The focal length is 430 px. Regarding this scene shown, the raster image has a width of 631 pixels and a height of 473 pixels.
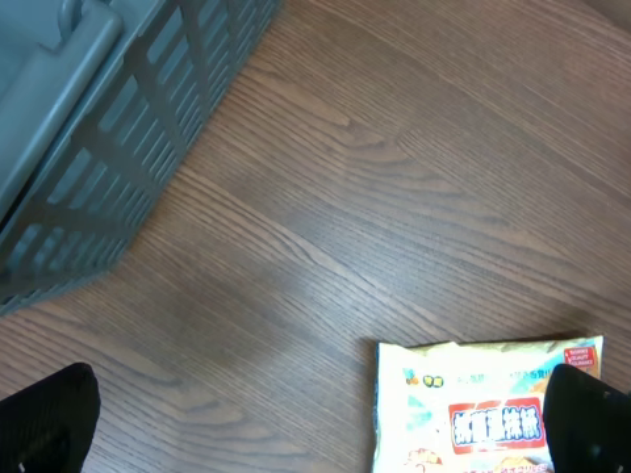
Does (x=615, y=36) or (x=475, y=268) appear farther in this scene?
(x=615, y=36)

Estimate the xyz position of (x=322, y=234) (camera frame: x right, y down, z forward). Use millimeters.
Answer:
(6, -2, 397)

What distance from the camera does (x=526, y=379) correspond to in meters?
0.395

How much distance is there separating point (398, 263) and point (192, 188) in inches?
7.99

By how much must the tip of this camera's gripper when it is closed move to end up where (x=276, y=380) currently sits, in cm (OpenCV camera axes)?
(-3.4, 9.5, 28.6)

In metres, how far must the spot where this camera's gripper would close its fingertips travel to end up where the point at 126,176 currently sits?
0.189

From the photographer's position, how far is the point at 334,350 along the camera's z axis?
0.389 metres

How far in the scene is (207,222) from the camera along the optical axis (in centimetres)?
38.5

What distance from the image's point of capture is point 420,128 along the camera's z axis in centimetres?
41.9

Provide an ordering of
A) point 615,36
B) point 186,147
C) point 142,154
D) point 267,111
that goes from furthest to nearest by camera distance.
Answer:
1. point 615,36
2. point 267,111
3. point 186,147
4. point 142,154

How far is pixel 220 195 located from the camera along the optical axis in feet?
1.277

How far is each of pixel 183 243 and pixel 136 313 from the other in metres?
0.073

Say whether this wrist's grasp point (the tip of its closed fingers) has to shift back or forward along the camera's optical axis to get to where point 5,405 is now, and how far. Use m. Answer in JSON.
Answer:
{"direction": "back", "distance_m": 0.023}

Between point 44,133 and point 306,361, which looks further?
point 306,361

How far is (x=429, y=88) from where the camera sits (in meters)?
0.423

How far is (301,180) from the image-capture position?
0.399 meters

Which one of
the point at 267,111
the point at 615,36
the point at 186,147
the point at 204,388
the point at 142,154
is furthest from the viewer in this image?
the point at 615,36

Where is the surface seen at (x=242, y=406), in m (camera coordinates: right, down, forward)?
(-0.065, 0.150, 0.375)

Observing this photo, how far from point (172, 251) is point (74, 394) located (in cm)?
30.9

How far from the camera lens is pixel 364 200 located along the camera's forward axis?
0.405 metres

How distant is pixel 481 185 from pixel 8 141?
0.391 metres

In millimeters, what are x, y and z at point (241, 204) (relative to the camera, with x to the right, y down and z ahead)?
(-68, -29, 391)

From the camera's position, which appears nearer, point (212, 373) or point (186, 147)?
point (186, 147)

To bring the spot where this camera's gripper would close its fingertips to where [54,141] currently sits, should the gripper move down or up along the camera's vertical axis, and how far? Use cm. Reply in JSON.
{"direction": "up", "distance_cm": 6.6}

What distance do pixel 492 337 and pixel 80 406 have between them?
396mm

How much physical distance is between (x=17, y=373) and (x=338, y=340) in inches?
10.85

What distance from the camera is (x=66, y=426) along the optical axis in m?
0.079
